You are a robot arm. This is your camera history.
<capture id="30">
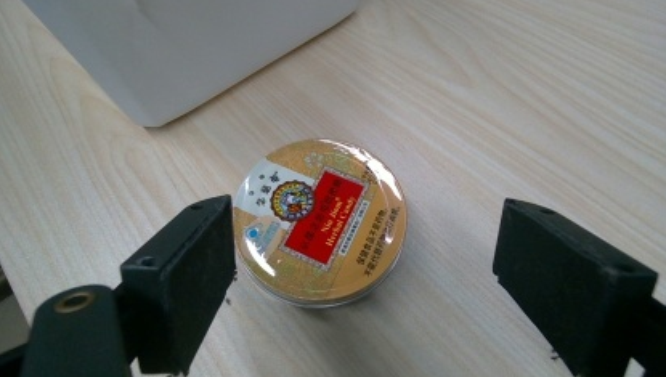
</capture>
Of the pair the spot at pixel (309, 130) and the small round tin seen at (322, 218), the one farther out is the spot at pixel (309, 130).
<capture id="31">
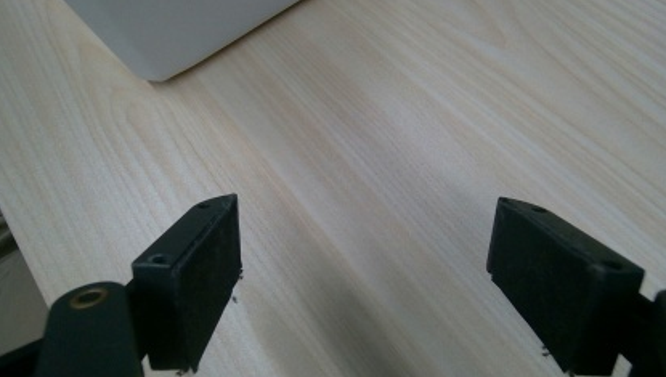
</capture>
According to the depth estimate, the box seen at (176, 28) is 15.0 cm from the camera.
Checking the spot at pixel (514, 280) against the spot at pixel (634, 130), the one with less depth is the spot at pixel (514, 280).
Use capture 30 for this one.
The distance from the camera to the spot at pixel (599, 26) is 22.4 cm.
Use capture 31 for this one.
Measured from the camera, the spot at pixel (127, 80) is 17.7 cm away.
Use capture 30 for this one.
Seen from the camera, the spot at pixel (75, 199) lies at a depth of 16.9 cm.
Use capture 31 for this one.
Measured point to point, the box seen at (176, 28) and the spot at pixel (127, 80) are 4.8 cm apart.
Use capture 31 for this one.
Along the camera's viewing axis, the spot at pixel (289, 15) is 19.0 cm out.
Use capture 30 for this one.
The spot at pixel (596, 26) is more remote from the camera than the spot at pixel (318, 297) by 10.1 cm.
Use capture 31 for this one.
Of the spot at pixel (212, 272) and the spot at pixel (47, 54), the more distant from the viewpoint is the spot at pixel (47, 54).
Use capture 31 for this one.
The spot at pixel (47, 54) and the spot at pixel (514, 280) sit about 24.2 cm from each other.
